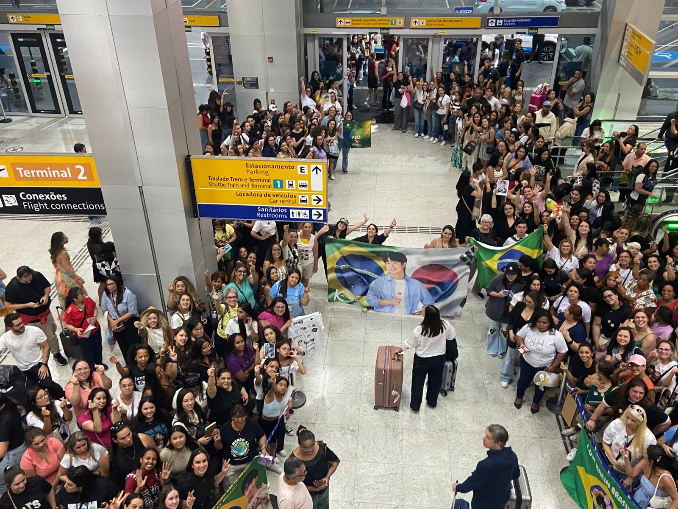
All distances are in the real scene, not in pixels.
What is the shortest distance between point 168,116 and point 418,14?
11457mm

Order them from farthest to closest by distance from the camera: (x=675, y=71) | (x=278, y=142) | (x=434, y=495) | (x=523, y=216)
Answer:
(x=675, y=71)
(x=278, y=142)
(x=523, y=216)
(x=434, y=495)

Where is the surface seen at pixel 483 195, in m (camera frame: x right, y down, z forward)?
(2.36, -0.97, 9.63)

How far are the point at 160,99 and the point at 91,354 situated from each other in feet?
11.3

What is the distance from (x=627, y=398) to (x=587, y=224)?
3344 mm

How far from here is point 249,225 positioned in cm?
916

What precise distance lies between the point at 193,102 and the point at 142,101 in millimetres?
935

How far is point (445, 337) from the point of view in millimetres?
6773

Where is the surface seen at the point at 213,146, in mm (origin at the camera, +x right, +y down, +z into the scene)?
(-2348, -2022, 11023)

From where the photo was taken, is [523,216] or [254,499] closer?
[254,499]

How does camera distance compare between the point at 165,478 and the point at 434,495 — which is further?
the point at 434,495

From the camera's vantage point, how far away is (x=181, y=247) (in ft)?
25.5

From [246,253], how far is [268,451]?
9.36 feet

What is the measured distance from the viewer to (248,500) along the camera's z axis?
5223 millimetres

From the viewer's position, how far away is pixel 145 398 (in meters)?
5.71

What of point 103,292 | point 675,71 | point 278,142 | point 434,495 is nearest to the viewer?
point 434,495

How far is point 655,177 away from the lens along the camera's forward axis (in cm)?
1052

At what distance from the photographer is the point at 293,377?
7.96 m

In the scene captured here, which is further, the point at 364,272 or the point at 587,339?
the point at 364,272

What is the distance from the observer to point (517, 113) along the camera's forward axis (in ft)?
43.8

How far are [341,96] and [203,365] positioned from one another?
1308 centimetres

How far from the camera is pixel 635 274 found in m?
7.75

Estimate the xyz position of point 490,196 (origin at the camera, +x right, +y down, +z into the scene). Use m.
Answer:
(2.43, -0.94, 9.46)
